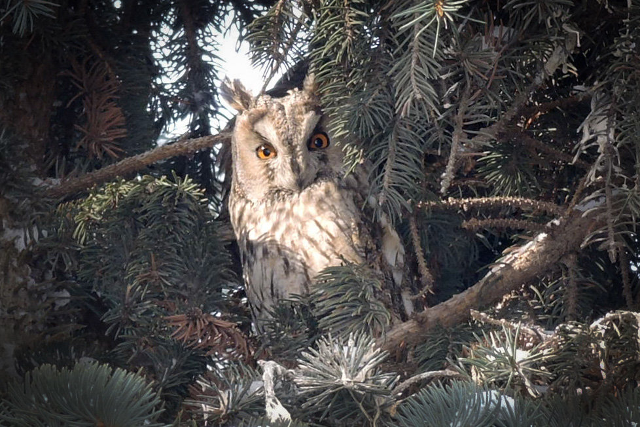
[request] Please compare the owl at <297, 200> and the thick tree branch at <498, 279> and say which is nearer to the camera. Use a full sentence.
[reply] The owl at <297, 200> and the thick tree branch at <498, 279> differ in depth, and the closer of them is the thick tree branch.
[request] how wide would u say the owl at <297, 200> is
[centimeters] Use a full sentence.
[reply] The real-world width of the owl at <297, 200> is close to 11.4 centimetres.
